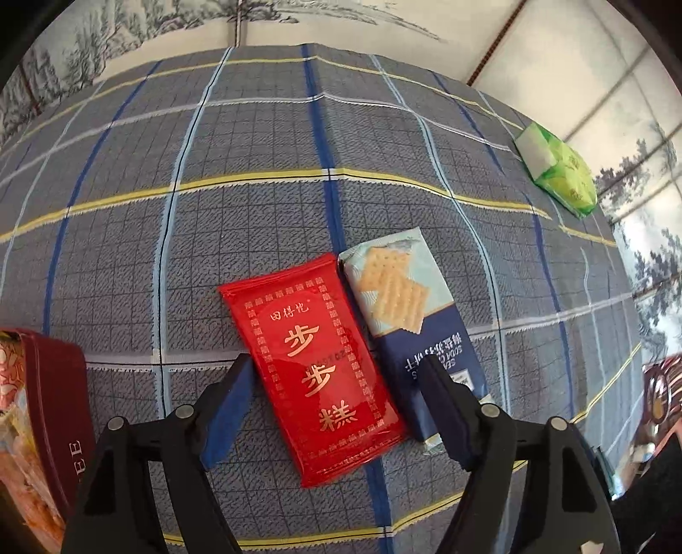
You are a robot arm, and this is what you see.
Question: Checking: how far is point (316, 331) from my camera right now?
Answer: Estimated at 4.7 in.

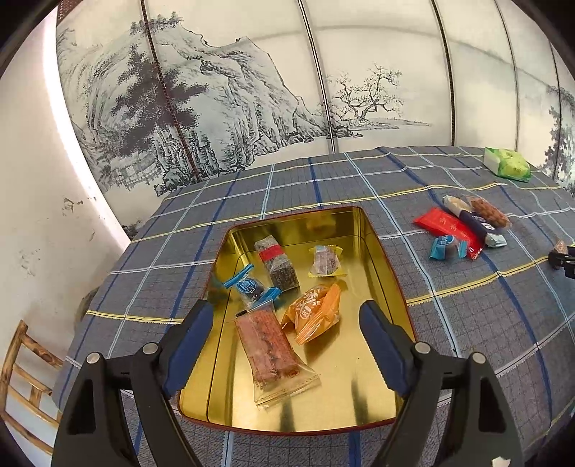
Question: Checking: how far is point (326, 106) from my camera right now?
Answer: Estimated at 24.3 in.

